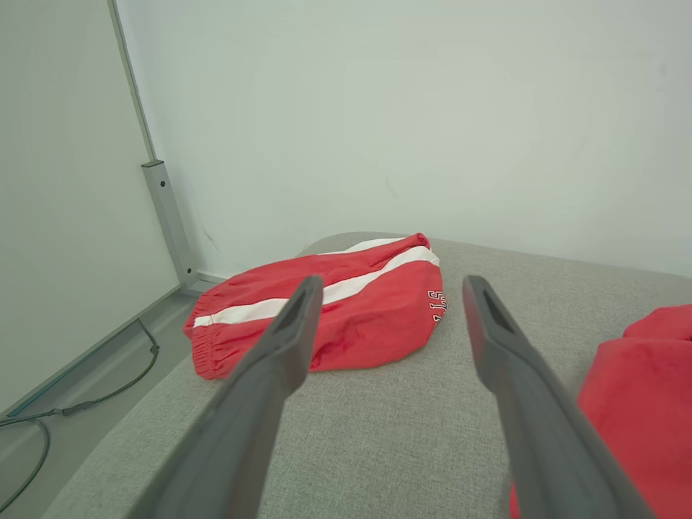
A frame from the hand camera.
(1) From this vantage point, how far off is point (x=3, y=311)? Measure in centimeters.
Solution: 58 centimeters
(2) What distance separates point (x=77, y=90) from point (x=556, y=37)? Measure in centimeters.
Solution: 75 centimeters
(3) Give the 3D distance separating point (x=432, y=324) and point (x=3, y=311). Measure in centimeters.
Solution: 67 centimeters
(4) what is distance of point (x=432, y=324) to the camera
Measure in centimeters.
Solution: 29 centimeters
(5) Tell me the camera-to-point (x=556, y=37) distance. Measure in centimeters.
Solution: 44 centimeters
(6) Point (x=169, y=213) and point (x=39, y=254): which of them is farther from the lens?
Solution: Point (x=169, y=213)
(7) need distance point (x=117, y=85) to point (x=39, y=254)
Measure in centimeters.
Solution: 32 centimeters
